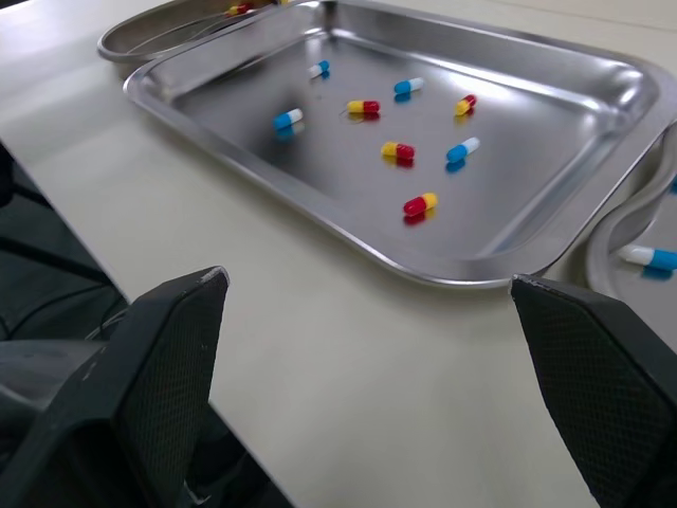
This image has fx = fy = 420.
nearer to lens (the steel tray at (540, 148) / the counter at (349, 382)): the counter
the spot at (586, 468) distance from viewpoint: 0.073 m
measured depth of the spot at (481, 39): 0.290 m
the spot at (555, 373) camera distance: 0.083 m
straight-line distance the steel tray at (540, 148) to the counter at (349, 382): 0.176 m
3D distance between the spot at (555, 373) and the spot at (586, 468): 0.017 m
